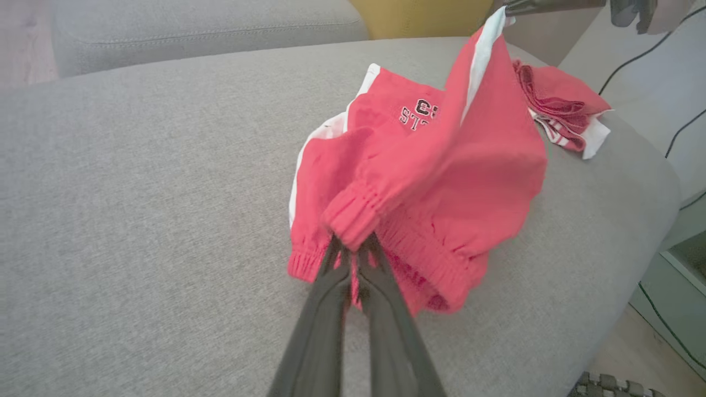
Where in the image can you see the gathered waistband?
[349,218]

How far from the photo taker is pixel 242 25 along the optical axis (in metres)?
0.441

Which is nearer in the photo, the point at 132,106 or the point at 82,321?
the point at 82,321

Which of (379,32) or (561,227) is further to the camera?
(379,32)

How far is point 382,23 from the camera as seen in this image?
609 millimetres

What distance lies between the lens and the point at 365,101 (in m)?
0.265

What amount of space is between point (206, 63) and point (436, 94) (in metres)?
0.267

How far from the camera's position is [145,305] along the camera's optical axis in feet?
0.493

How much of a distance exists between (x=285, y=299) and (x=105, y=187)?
15.1cm

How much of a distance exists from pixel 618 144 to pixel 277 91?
0.511 meters

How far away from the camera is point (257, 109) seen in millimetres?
259

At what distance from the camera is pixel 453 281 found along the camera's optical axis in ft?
0.409

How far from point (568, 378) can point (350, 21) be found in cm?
66.3

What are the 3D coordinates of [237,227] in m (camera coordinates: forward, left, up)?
(0.187, 0.080, -0.012)

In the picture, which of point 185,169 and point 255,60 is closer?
point 185,169

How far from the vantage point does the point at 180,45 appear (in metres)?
0.399

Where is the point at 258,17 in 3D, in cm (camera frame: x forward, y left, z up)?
(45.6, 16.3, 33.4)

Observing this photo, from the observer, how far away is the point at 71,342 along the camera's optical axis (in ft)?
0.438
